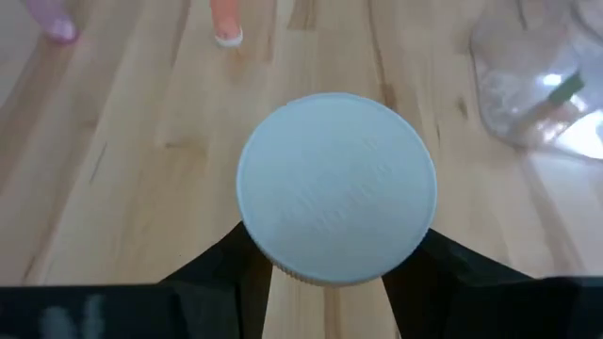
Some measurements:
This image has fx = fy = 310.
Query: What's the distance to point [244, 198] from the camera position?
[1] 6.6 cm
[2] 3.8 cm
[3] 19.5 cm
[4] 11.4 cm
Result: [1]
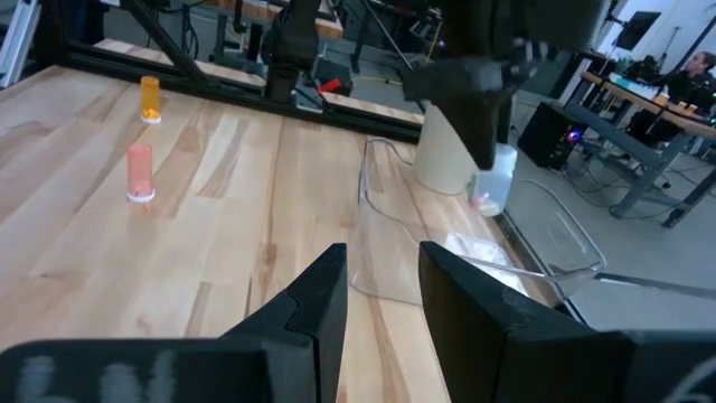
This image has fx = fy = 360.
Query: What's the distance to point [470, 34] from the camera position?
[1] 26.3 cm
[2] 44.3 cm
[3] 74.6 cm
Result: [1]
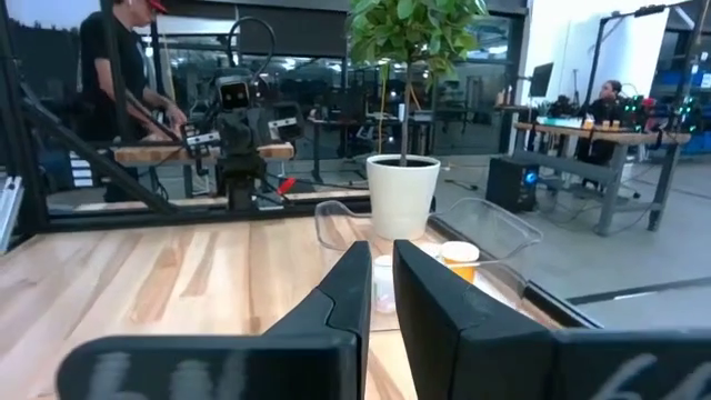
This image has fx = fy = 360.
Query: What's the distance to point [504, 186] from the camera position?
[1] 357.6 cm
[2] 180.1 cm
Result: [1]
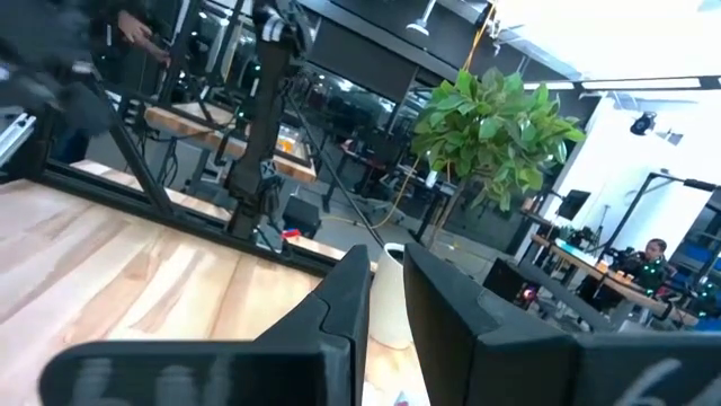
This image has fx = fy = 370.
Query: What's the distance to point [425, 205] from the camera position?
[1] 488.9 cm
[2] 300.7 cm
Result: [1]
